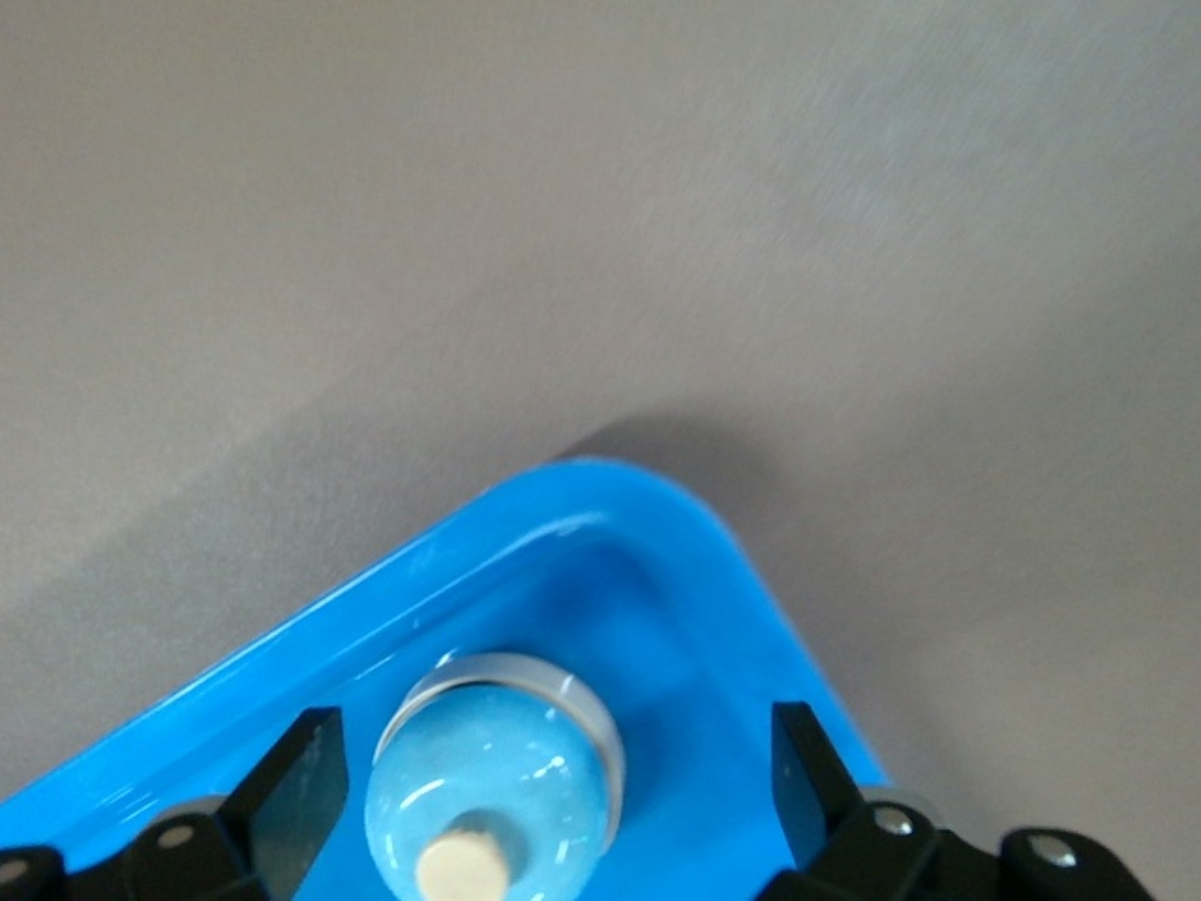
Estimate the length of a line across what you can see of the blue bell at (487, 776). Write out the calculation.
Physical span ≈ 6.3 cm
Opposite edges: (370, 776), (625, 776)
Span in pixels = 625 - 370 = 255 px
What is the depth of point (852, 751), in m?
0.156
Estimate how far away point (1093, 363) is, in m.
0.172
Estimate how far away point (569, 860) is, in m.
0.163
